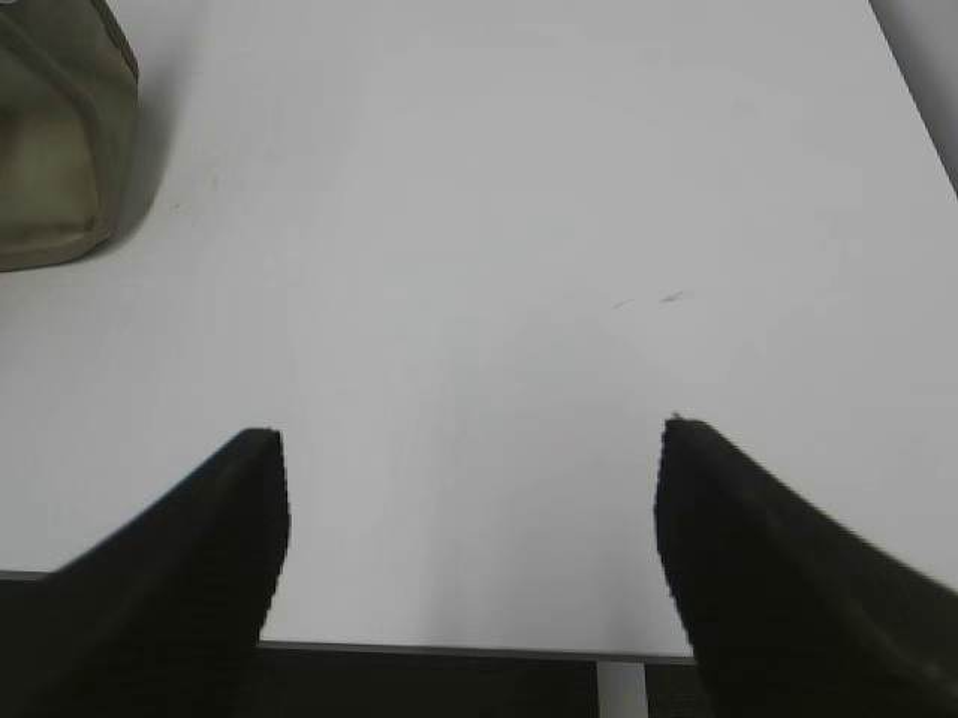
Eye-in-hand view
1. Determine the lateral and vertical displacement of the end effector required to align it with the bag at pixel (x=68, y=63) in the gripper's frame.
A. right by 19.4cm, up by 4.3cm
B. left by 19.4cm, down by 4.3cm
C. left by 19.4cm, up by 4.3cm
D. right by 19.4cm, down by 4.3cm
C
2. Given the gripper's current pointing direction, how far ahead of the fingertips is the bag at pixel (x=68, y=63)?
A. 29.1cm
B. 58.5cm
C. 236.3cm
D. 117.5cm
A
